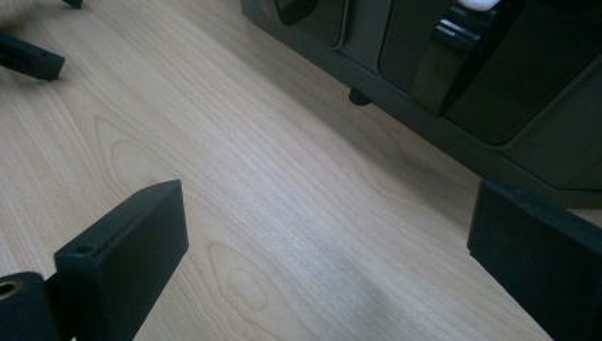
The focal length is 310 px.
Which is nearer to us in this shot, the spot at 269,164 or the spot at 526,31?
Of the two, the spot at 269,164 and the spot at 526,31, the one nearest the camera is the spot at 526,31.
Who is nearer to the camera, the spot at 33,43 or the spot at 317,132?
Measured from the camera, the closer of the spot at 33,43 and the spot at 317,132 is the spot at 317,132.
Please compute the straight-line distance between the spot at 33,43 and the spot at 317,132.
Straight-line distance, the spot at 33,43 to the spot at 317,132: 0.235 m.
Is the spot at 124,51 at a shallower depth than the spot at 362,155?
no
The spot at 107,84: less than 0.1 m from camera?
no
Calculate the distance from the spot at 124,51 to the spot at 526,31.
As the crow flies, the spot at 124,51 to the spot at 526,31 is 0.250 m.
